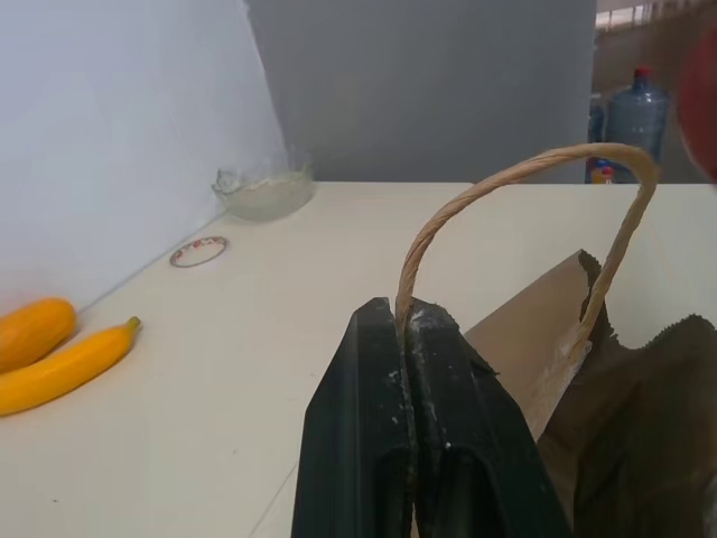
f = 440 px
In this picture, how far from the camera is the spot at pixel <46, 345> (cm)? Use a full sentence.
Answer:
From the lens, the spot at pixel <46, 345> is about 49.8 centimeters away.
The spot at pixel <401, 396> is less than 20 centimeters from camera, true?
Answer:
Yes.
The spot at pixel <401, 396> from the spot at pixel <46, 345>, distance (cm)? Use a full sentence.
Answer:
The Euclidean distance from the spot at pixel <401, 396> to the spot at pixel <46, 345> measures 56.7 centimeters.
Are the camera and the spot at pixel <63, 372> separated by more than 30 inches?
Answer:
No.
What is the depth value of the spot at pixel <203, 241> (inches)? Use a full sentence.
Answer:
The depth of the spot at pixel <203, 241> is 27.2 inches.
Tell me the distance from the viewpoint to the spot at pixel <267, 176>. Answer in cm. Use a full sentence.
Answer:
The z-distance from the camera to the spot at pixel <267, 176> is 80.4 centimeters.
